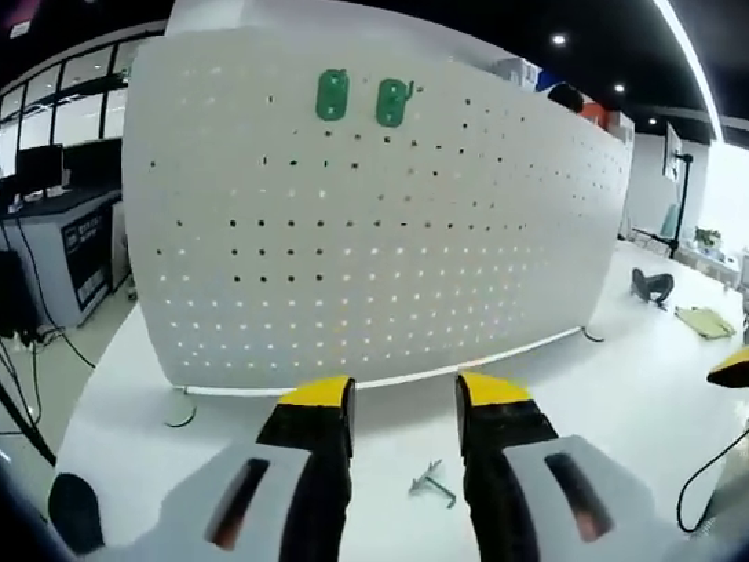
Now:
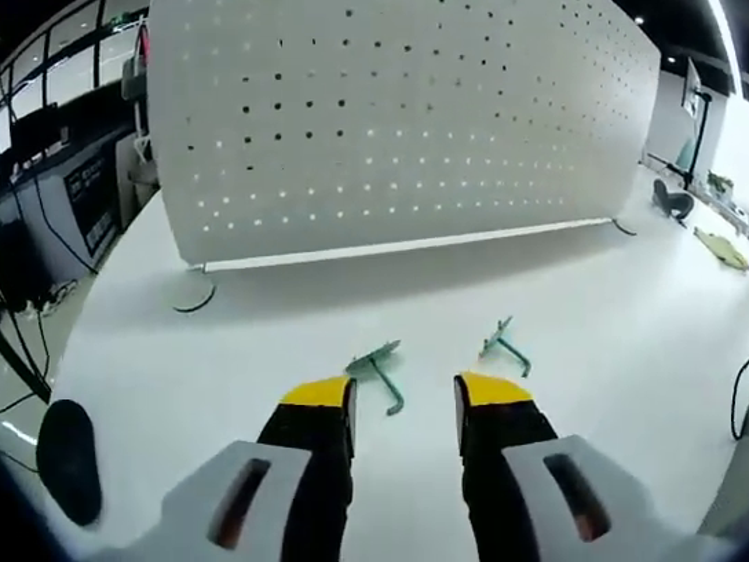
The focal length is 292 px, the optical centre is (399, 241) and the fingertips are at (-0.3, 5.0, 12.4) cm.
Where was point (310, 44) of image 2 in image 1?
[262, 194]
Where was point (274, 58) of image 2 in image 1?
[232, 204]
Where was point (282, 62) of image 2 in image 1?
[239, 208]
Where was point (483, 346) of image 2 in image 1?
[412, 484]
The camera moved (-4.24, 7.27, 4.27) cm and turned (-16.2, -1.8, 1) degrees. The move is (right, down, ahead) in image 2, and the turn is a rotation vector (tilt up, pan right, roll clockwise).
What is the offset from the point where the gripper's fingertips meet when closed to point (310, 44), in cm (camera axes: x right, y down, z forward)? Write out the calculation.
Match in image 1: (262, 194)
Lens distortion: too large to triangulate
Estimated depth ≈ 17.7 cm
Right of the camera ≈ -6.7 cm
Down from the camera ≈ -14.9 cm
From the fingertips = (right, down, depth) − fingertips = (-6.7, -14.9, 17.7) − (-0.3, 5.0, 12.4) = (-6.4, -19.9, 5.3) cm
Would the fingertips close on that exact spot? no
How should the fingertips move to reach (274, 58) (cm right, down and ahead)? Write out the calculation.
Match in image 1: (232, 204)
Lens distortion: too large to triangulate
Estimated depth ≈ 17.3 cm
Right of the camera ≈ -9.4 cm
Down from the camera ≈ -13.7 cm
From the fingertips = (right, down, depth) − fingertips = (-9.4, -13.7, 17.3) − (-0.3, 5.0, 12.4) = (-9.1, -18.7, 4.9) cm
Would the fingertips close on that exact spot? no
